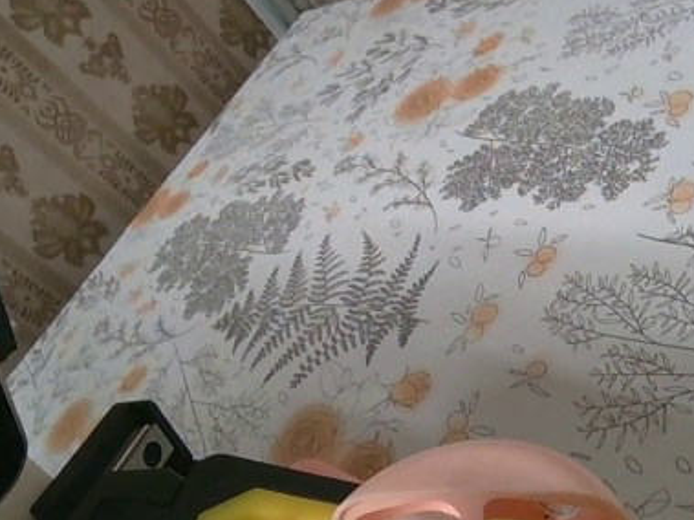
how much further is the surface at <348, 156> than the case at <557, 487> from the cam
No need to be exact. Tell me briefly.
Something like 37 cm.
